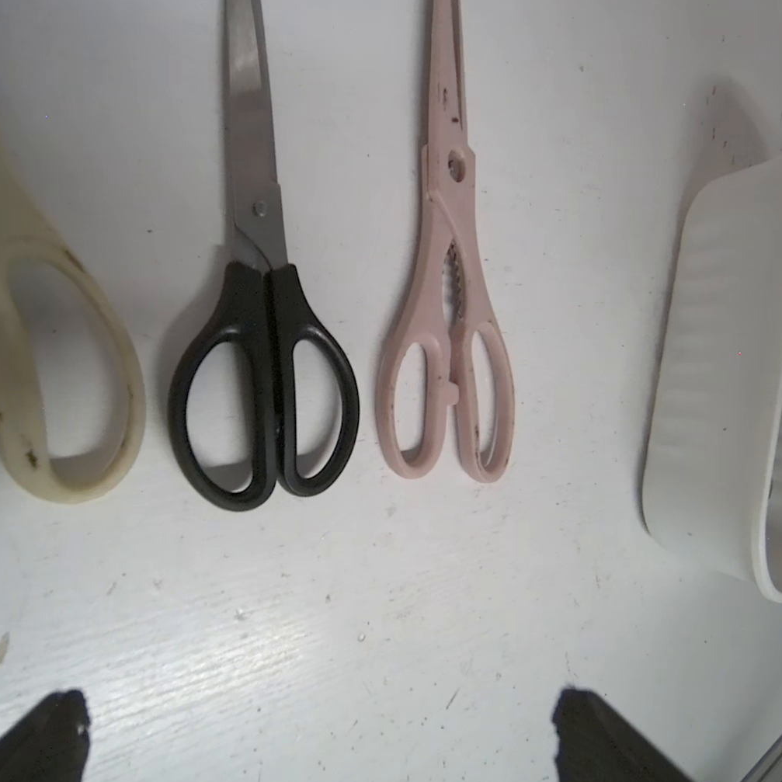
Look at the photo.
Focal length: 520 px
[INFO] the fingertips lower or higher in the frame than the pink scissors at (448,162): lower
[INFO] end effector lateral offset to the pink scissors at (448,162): 5.0 centimetres to the right
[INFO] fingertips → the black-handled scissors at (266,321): 11.1 centimetres
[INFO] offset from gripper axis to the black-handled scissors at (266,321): 1.9 centimetres to the left and 3.7 centimetres up
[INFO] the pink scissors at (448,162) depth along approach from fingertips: 17.0 centimetres
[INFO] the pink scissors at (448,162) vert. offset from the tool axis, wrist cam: 7.9 centimetres up
